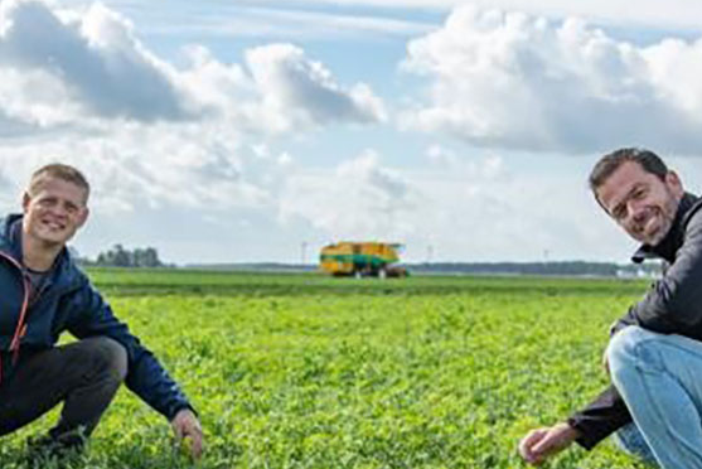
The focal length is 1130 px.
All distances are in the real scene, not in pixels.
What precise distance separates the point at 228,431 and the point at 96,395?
122 cm

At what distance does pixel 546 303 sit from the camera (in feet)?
122

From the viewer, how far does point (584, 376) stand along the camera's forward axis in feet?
39.7

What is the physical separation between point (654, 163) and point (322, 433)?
3.55m

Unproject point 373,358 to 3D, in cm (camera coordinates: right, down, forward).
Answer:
(28, 152, 1382)

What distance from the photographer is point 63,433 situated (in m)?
7.36

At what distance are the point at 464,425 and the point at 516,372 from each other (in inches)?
157

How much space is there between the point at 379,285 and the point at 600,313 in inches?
1433

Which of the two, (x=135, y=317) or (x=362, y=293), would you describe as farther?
(x=362, y=293)

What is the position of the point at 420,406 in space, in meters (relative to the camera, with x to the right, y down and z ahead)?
(0.58, 1.44, 9.42)

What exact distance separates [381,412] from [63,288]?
2.91 metres

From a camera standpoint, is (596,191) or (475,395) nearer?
(596,191)

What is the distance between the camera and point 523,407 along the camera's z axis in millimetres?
9567

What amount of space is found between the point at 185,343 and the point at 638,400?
413 inches

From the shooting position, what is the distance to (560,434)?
19.5 ft

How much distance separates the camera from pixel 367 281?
2999 inches

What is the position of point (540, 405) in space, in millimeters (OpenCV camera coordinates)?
(1621, 1467, 9709)

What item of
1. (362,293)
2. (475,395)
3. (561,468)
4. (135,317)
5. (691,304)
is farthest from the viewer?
(362,293)

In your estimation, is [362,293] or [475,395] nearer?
[475,395]

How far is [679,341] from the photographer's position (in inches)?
208

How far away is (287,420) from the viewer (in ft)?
27.9

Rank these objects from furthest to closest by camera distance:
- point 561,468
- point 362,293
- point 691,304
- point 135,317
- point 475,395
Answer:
1. point 362,293
2. point 135,317
3. point 475,395
4. point 561,468
5. point 691,304

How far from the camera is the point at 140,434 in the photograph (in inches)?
315
